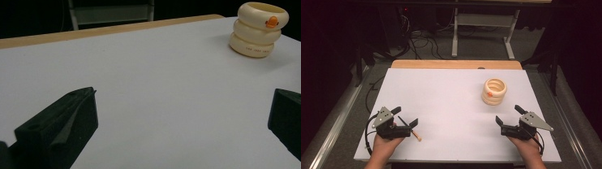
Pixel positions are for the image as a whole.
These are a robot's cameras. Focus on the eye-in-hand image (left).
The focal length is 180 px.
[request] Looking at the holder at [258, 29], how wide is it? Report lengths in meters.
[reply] roughly 0.099m
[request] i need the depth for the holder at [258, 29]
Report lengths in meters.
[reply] roughly 0.361m
